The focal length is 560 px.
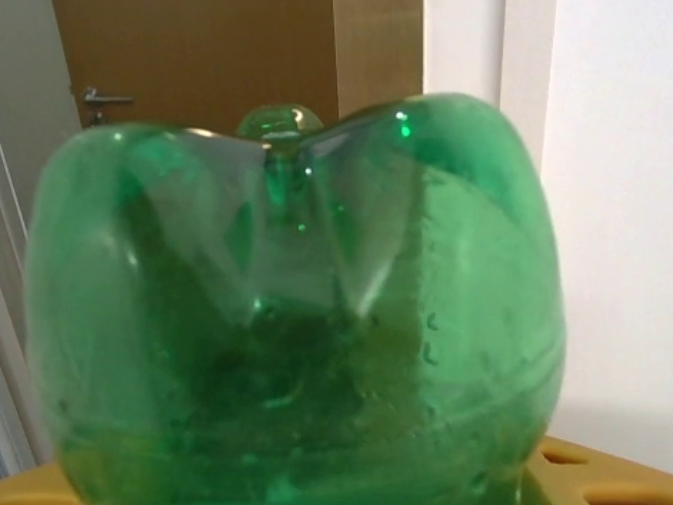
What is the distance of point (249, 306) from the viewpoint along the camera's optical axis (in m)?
0.065

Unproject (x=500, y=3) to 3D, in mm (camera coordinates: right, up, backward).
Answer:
(82, 124, -280)

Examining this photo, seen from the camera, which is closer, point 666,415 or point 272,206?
point 272,206

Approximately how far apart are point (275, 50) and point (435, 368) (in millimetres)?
1427

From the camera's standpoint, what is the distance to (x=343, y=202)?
0.069m

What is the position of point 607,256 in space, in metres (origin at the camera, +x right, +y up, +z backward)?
(0.155, -0.002, -0.321)

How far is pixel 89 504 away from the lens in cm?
6.6

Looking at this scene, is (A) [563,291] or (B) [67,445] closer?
(B) [67,445]

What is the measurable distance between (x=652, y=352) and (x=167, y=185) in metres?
0.350

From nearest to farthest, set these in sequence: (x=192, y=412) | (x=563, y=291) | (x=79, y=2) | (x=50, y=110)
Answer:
1. (x=192, y=412)
2. (x=563, y=291)
3. (x=79, y=2)
4. (x=50, y=110)

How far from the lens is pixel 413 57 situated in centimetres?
29.5

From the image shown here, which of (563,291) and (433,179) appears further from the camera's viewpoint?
(563,291)

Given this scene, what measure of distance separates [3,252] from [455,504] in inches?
12.56

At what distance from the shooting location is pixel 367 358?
6.5 cm

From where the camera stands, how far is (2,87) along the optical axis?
72.41 inches

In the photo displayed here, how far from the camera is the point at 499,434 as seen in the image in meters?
0.070

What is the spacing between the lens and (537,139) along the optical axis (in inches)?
11.94

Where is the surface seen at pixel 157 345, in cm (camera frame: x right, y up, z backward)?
(-2.1, -1.1, -6.4)

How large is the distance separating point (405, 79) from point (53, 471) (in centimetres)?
26.7

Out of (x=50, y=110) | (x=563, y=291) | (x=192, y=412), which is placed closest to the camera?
(x=192, y=412)

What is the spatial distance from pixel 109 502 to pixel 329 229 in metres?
0.042

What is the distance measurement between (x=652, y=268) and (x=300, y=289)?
12.28 inches

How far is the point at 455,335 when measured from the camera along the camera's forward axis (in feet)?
0.226
